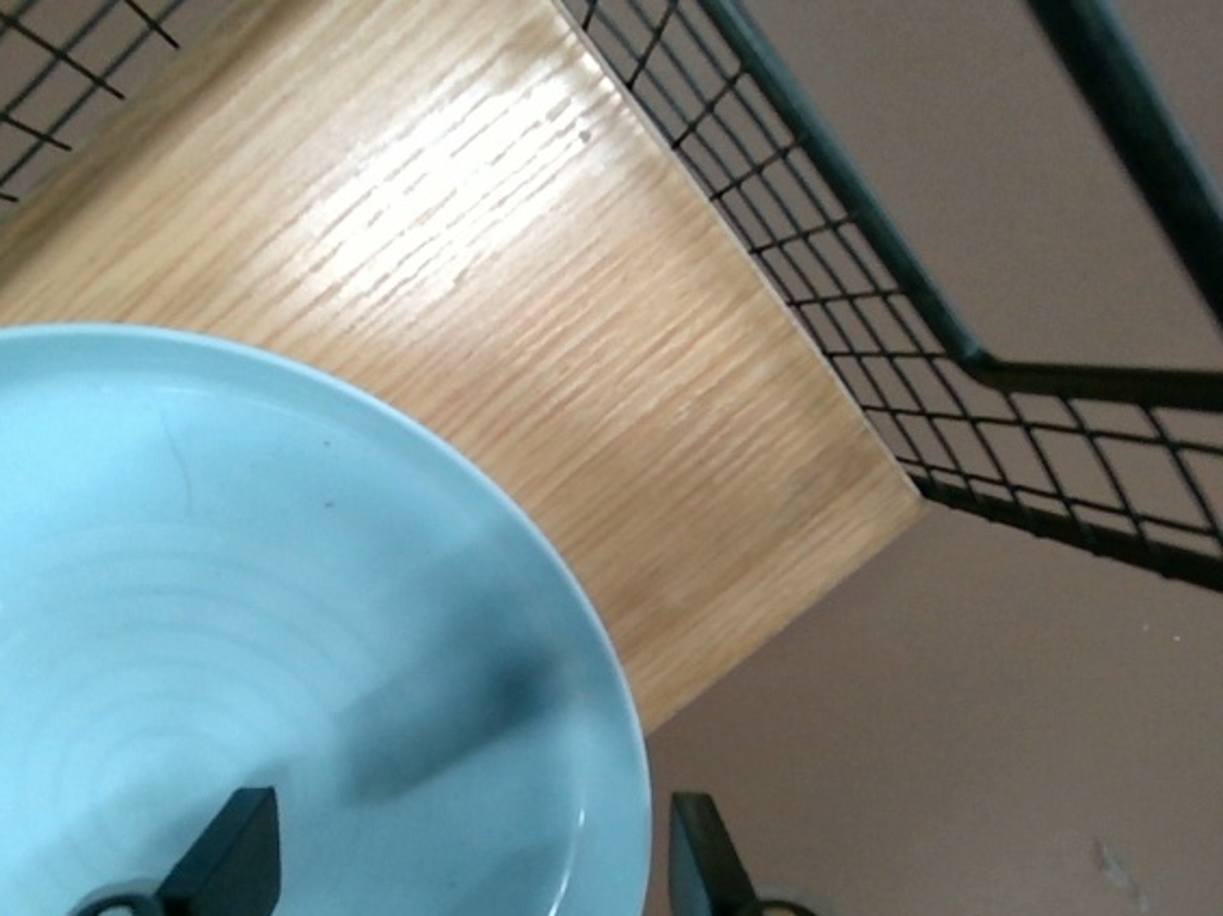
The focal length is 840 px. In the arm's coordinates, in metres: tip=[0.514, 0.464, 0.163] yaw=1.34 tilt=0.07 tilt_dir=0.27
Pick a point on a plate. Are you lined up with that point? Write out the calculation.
Plate: at (163, 648)
Where the gripper would land: (480, 826)
Offset right in the picture ≈ -0.059 m
Offset up in the picture ≈ 0.037 m
Picture right, in the arm's axes = (cos(yaw), sin(yaw)) = (cos(1.34), sin(1.34)) = (0.229, 0.973)
Picture up, in the arm's axes = (-sin(yaw), cos(yaw)) = (-0.973, 0.229)
Move = offset right · picture right + offset up · picture up = -0.059 · (0.229, 0.973) + 0.037 · (-0.973, 0.229) = (-0.050, -0.049) m
Target = tip + move = (0.514, 0.464) + (-0.050, -0.049) = (0.464, 0.415) m
Distance to move = √((-0.050)² + (-0.049)²) = 0.070 m
Lined up (within 0.02 m)? 0.070 ≥ 0.02, so no
